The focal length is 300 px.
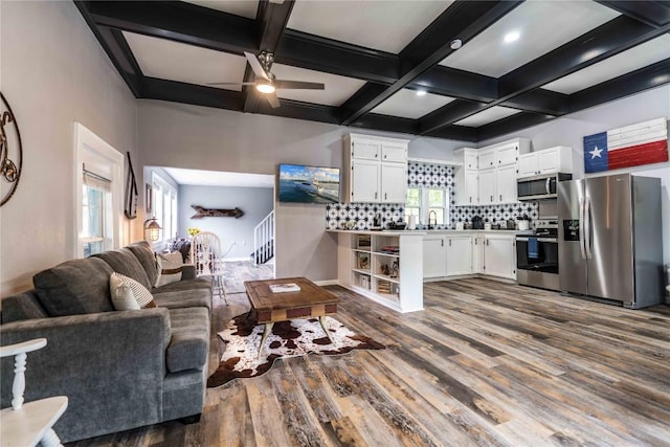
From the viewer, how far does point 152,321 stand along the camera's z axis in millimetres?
1642

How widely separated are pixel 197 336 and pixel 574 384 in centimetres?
261

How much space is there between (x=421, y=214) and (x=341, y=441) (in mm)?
5521

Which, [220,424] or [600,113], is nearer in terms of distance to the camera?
[220,424]

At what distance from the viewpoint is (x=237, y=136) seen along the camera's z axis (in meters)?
4.96

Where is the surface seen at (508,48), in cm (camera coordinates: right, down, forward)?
(207, -208, 359)

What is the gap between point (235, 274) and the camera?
7070 mm

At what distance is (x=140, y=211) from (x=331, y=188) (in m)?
3.02

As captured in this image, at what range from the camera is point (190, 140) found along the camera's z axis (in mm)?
4691

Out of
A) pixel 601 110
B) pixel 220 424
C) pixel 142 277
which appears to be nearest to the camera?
pixel 220 424

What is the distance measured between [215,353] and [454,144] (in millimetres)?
6191

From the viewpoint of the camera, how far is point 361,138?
18.0ft

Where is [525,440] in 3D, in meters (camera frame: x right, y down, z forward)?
(1.02, 1.16, 1.62)

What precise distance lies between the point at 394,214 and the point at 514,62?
3.17 metres

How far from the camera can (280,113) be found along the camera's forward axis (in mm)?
5176

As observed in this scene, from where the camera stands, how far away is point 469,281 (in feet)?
19.4

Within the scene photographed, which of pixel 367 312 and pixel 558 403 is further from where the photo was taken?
pixel 367 312

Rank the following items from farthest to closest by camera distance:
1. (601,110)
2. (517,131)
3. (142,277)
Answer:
(517,131) > (601,110) > (142,277)

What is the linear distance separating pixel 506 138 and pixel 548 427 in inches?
229

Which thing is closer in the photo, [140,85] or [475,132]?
[140,85]

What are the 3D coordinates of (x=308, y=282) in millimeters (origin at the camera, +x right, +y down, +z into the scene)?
(-318, 699, 3594)

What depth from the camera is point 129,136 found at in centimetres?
404

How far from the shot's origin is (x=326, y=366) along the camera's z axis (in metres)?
2.45
